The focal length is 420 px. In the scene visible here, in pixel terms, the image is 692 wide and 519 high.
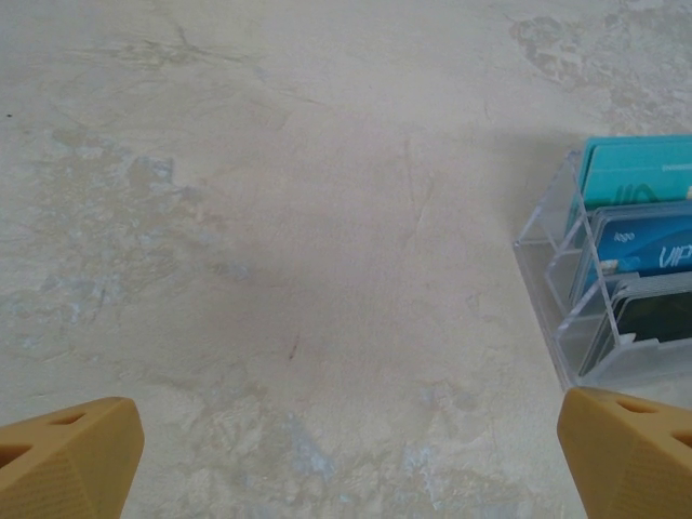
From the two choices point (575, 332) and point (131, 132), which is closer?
point (575, 332)

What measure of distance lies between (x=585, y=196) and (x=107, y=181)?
263 mm

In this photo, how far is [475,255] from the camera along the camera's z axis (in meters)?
0.257

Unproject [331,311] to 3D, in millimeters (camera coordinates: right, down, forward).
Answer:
(-6, 30, 229)

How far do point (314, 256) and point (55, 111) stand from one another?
18.2 cm

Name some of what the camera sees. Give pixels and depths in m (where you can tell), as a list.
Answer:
- credit cards [640, 210]: 0.211 m
- clear stand [544, 260]

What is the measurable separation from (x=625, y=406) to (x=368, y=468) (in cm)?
14.6

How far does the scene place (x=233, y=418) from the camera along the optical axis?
0.655 ft

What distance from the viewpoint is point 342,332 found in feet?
0.739

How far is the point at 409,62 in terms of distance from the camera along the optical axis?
31.9 cm

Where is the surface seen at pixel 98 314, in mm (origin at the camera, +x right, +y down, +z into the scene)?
(-122, 29, 209)

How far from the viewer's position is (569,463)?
9.1 cm

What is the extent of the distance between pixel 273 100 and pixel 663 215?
23.7 cm

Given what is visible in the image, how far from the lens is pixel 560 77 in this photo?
340 mm

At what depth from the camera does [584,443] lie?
0.085 meters

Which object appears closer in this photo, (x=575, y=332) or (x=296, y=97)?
(x=575, y=332)

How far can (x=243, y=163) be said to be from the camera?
0.259m

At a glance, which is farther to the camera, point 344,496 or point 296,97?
point 296,97
